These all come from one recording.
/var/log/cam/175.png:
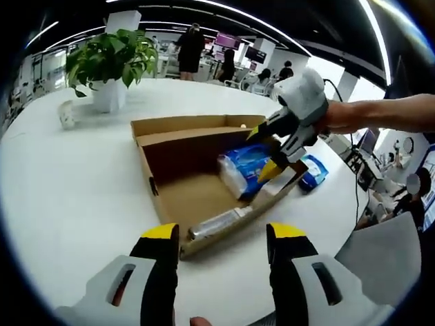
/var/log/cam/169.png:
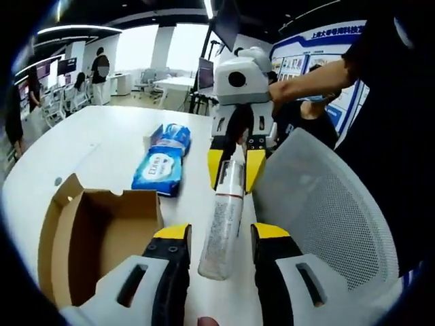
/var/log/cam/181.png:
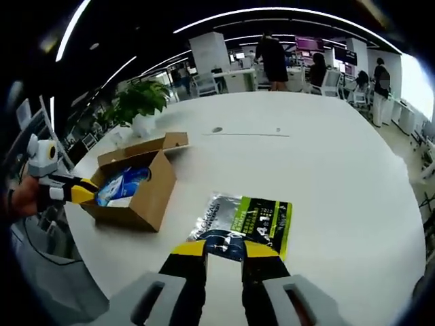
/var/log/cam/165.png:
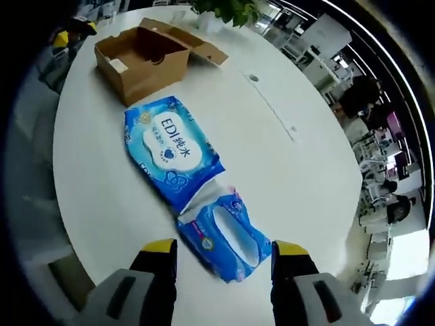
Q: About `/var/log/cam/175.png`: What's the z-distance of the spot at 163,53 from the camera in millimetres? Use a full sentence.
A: Along the camera's viewing axis, the spot at 163,53 is 3878 millimetres out.
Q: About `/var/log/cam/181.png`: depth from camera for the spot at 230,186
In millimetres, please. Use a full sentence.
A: Measured from the camera, the spot at 230,186 is 301 millimetres away.
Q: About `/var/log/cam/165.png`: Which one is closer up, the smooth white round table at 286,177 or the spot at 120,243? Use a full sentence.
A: Comparing the smooth white round table at 286,177 with the spot at 120,243, the nearer to the camera is the spot at 120,243.
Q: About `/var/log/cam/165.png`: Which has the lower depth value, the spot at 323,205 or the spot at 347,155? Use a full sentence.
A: Between the spot at 323,205 and the spot at 347,155, the lens is nearest to the spot at 323,205.
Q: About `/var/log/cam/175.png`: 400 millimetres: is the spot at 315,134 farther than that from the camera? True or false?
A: False
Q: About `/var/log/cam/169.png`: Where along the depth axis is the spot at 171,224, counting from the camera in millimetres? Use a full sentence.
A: The photo places the spot at 171,224 at a depth of 263 millimetres.
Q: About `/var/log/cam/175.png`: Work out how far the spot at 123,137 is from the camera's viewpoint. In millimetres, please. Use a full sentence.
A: The distance from the camera to the spot at 123,137 is 325 millimetres.
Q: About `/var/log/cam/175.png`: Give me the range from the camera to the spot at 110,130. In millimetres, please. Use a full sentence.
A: Along the camera's viewing axis, the spot at 110,130 is 331 millimetres out.
